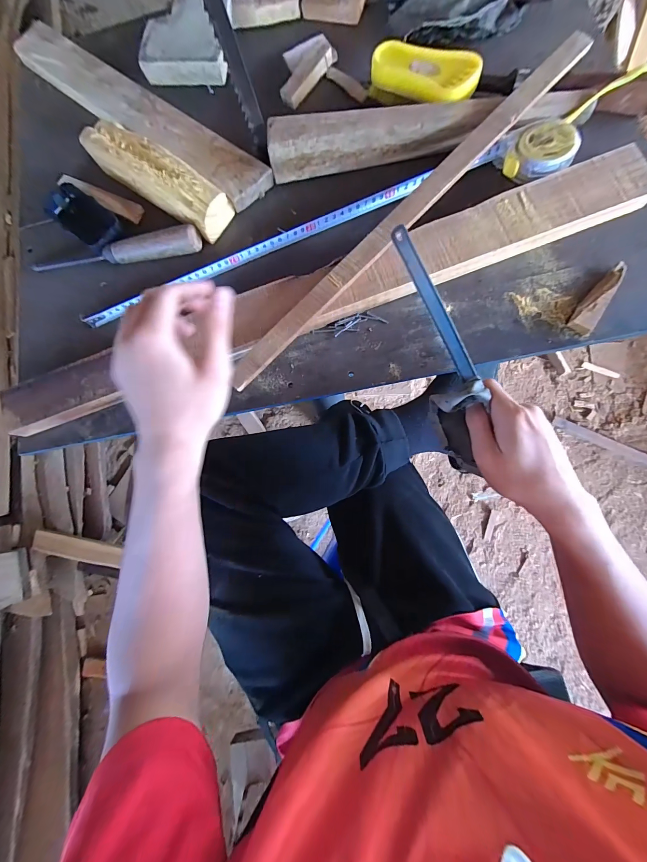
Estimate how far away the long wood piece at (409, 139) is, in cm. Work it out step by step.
Edges: (268, 131), (587, 94)
True size ≈ 37.2 cm
Size in pixels = √((587 - 268)² + (131 - 94)²) = 321 px
Focal length ≈ 310 px
Depth = focal length × true size / size in pixels = 310 × 37.2 / 321 = 35.9 cm
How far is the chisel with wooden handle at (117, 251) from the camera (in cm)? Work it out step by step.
Edges: (31, 267), (200, 237)
True size ≈ 21.4 cm
Size in pixels = √((200 - 31)² + (267 - 237)²) = 172 px
Depth = focal length × true size / size in pixels = 310 × 21.4 / 172 = 38.6 cm
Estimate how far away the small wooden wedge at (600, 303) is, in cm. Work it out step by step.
Edges: (622, 261), (577, 334)
True size ≈ 8.9 cm
Size in pixels = √((622 - 577)² + (334 - 261)²) = 86 px
Depth = focal length × true size / size in pixels = 310 × 8.9 / 86 = 32.1 cm
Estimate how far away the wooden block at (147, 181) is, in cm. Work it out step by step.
Edges: (85, 127), (229, 225)
True size ≈ 21.8 cm
Size in pixels = √((229 - 85)² + (225 - 127)²) = 174 px
Depth = focal length × true size / size in pixels = 310 × 21.8 / 174 = 38.8 cm
